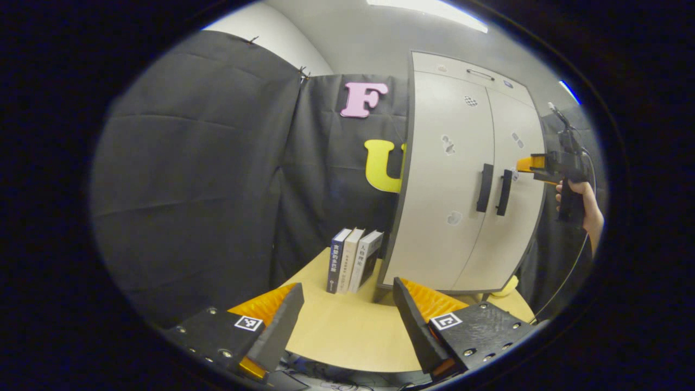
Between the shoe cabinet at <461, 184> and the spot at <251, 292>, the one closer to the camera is the shoe cabinet at <461, 184>.
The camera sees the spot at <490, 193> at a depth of 15 inches.
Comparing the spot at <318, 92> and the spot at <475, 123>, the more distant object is the spot at <318, 92>.
